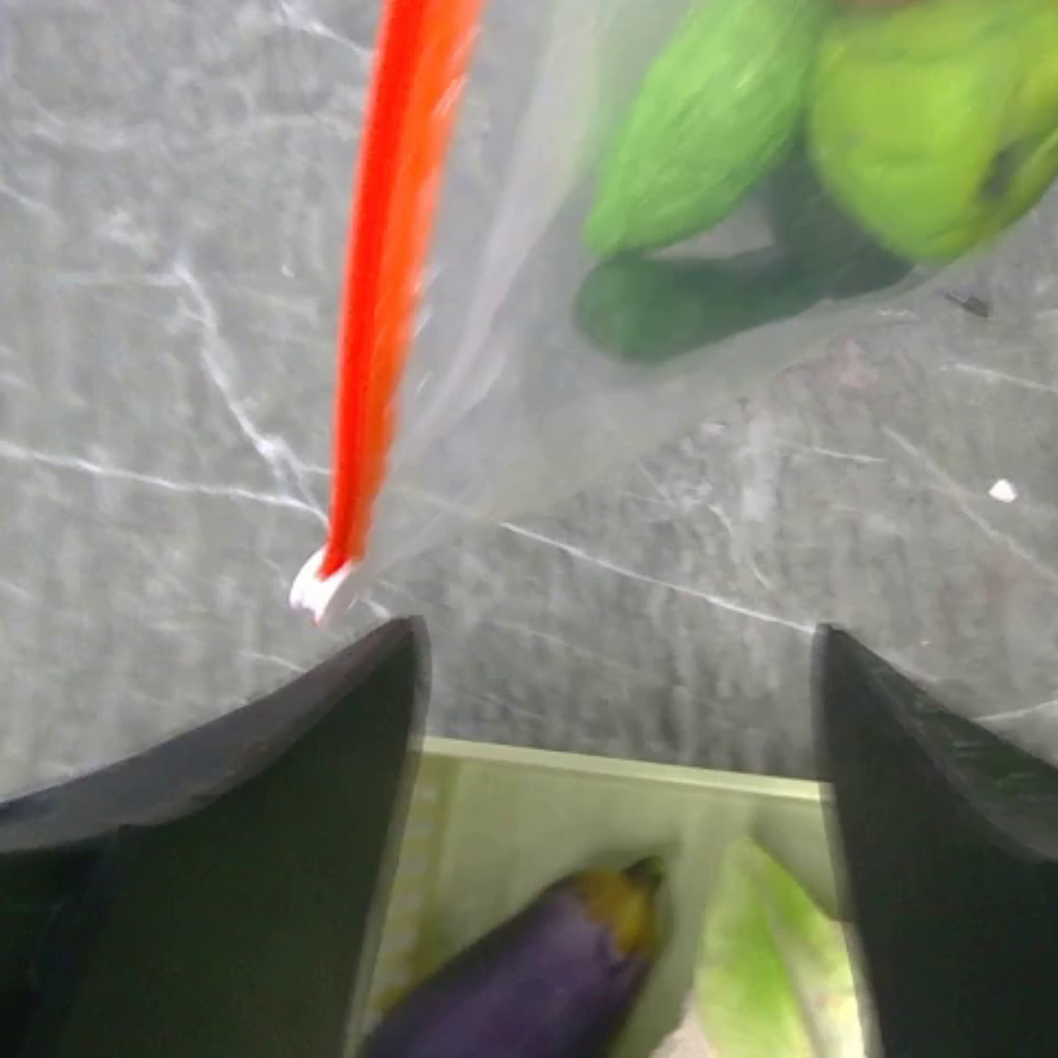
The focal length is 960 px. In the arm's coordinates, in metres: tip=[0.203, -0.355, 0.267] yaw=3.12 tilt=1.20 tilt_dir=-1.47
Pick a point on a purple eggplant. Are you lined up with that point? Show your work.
Purple eggplant: at (527, 997)
Where the gripper would land if lowered straight down: (834, 757)
Error right in the image: about -0.102 m
Error up in the image: about -0.085 m
Image right, in the arm's axes = (cos(yaw), sin(yaw)) = (cos(3.12), sin(3.12)) = (-1.000, 0.022)
Image up, in the arm's axes = (-sin(yaw), cos(yaw)) = (-0.022, -1.000)
Move = error right * image right + error up * image up = -0.102 * (-1.000, 0.022) + (-0.085) * (-0.022, -1.000) = (0.104, 0.083) m
Target = tip + move = (0.203, -0.355) + (0.104, 0.083) = (0.307, -0.272) m
Distance to move = sqrt(0.104^2 + 0.083^2) = 0.133 m
Lined up (within 0.02 m)? 0.133 >= 0.02, so no
